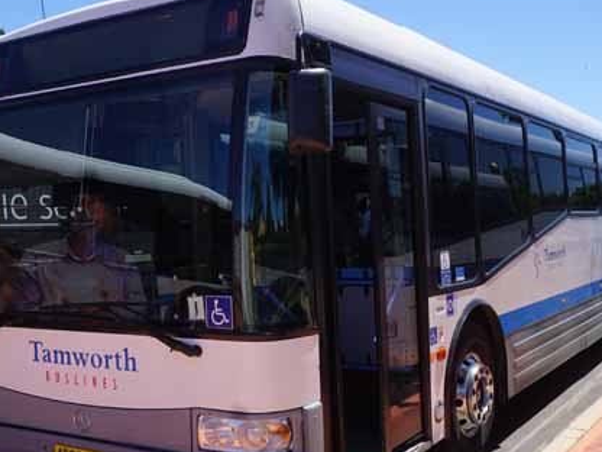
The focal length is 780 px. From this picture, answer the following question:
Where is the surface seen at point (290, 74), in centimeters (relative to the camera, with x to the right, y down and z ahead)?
(-5, -74, 387)

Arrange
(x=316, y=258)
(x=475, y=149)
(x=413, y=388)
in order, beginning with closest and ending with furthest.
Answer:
(x=316, y=258) < (x=413, y=388) < (x=475, y=149)

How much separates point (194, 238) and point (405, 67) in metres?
2.04

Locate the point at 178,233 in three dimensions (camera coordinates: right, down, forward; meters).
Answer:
(-0.61, 0.04, 4.01)

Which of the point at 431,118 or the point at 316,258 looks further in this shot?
the point at 431,118

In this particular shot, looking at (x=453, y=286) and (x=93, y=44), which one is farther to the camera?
(x=453, y=286)

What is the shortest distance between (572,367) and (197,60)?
717 centimetres

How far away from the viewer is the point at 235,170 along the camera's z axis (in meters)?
3.82

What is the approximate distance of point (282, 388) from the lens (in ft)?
12.5

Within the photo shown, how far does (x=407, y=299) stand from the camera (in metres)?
5.02

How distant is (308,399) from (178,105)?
1.64 meters

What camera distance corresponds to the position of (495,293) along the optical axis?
6.17m

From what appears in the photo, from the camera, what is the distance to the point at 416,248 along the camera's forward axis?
16.7 feet

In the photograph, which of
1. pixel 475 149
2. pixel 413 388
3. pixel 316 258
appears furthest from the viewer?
pixel 475 149

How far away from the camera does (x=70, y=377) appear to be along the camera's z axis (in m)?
4.45

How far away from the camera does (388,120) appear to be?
16.3ft

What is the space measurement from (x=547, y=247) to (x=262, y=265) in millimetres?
4525

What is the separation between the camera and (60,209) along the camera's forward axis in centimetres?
446

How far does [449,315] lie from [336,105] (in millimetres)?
1650

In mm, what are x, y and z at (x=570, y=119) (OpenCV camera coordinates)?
(3120, -1236, 8779)

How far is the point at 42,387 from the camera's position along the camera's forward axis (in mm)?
4599

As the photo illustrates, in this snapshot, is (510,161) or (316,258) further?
(510,161)

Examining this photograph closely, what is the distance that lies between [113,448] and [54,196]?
1.42m
